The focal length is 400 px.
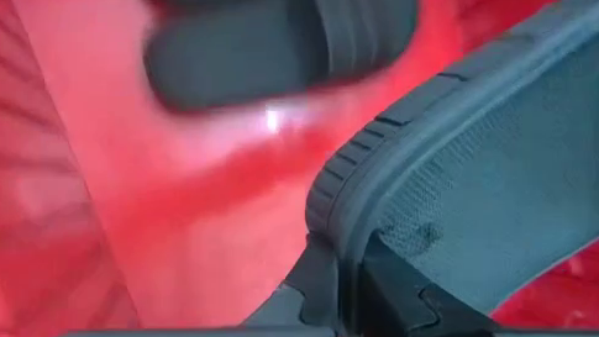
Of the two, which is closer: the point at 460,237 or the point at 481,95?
the point at 481,95

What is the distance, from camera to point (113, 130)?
33.1 centimetres

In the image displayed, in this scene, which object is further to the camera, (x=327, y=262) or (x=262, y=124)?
(x=262, y=124)

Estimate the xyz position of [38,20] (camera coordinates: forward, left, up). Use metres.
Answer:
(0.318, 0.205, 0.117)

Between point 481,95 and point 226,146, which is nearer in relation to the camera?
point 481,95

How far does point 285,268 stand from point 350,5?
0.799 ft

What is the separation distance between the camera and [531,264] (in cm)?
16.6

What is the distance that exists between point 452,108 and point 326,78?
269 mm

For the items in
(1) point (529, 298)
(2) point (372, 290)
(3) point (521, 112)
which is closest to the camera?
(2) point (372, 290)

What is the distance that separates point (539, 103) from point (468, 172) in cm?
3.7

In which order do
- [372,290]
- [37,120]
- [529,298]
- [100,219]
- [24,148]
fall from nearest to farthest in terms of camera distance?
[372,290]
[24,148]
[37,120]
[100,219]
[529,298]

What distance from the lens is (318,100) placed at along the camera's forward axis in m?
0.396

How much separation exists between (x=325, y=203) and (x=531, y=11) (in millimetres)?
374

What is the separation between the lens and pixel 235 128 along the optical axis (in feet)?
1.200

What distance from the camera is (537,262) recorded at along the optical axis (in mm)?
167

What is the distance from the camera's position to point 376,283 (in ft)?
0.243

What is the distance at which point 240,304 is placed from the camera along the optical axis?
358 millimetres

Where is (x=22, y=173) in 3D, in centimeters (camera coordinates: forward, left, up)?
(20.3, 14.0, -0.3)

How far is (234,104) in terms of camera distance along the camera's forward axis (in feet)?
1.143

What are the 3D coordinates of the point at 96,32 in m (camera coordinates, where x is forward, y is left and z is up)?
(0.331, 0.166, 0.111)

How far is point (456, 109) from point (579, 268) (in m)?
0.417

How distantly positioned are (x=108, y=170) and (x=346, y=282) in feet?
0.961

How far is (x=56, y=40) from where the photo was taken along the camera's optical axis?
321mm
